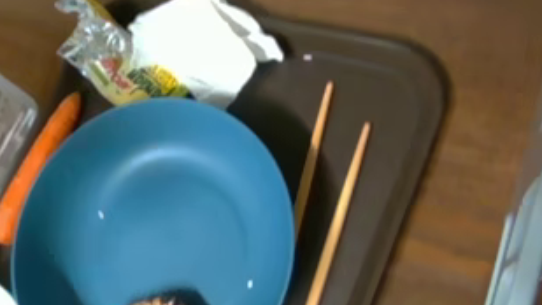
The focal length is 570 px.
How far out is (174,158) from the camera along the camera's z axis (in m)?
0.416

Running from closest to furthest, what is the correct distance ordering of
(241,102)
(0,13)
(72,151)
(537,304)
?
1. (537,304)
2. (72,151)
3. (241,102)
4. (0,13)

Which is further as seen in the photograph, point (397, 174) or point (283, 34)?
point (283, 34)

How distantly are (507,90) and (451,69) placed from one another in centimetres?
3.6

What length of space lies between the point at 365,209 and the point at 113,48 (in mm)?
234

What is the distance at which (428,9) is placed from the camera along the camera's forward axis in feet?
1.373

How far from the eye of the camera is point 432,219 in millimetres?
369

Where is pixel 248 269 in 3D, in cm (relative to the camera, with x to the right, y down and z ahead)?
(-1.6, 7.8, 38.0)

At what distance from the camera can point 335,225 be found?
375 millimetres

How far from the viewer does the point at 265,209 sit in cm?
37.4

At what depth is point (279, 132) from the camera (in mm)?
412

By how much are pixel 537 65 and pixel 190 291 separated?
0.871 feet

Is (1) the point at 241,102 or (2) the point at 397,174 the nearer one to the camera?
(2) the point at 397,174

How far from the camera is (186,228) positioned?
0.403 metres

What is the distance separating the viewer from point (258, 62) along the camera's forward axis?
435 mm

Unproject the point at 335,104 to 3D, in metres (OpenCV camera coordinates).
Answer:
(0.043, -0.033, 0.408)

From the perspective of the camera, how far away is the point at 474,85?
392 mm

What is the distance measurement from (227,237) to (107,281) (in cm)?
9.7

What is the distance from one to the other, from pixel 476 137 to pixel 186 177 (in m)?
0.193

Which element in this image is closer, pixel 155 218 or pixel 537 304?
pixel 537 304

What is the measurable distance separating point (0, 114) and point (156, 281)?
0.188m

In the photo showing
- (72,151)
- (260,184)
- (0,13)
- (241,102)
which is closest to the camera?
(260,184)

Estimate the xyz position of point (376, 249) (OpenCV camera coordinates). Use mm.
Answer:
(64, 61, 366)
